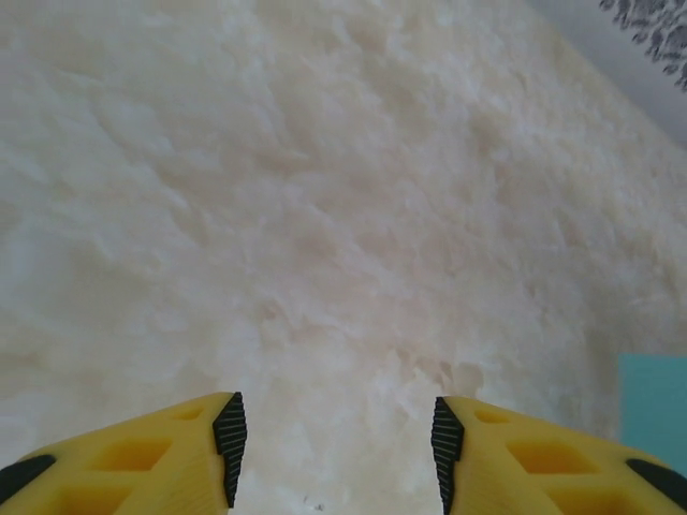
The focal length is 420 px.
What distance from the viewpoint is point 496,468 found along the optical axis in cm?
6.3

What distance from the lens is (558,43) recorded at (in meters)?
0.476

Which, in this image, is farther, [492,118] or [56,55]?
[492,118]

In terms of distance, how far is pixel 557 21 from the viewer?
485 mm

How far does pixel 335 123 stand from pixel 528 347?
228 millimetres

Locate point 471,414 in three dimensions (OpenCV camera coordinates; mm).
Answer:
(25, 29, 79)

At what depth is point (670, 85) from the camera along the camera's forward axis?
20.26 inches

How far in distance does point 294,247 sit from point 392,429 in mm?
128

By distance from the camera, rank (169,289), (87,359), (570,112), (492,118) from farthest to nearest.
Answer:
(570,112), (492,118), (169,289), (87,359)

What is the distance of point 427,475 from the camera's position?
26.4 centimetres

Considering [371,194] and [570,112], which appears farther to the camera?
[570,112]

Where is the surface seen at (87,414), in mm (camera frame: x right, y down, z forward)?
(-115, 71, 193)

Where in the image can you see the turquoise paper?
[653, 412]

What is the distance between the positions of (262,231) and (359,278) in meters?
0.070

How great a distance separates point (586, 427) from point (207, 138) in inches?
14.21

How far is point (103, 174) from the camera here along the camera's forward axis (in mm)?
222

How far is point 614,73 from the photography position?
517mm

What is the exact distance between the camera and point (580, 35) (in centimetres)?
49.6
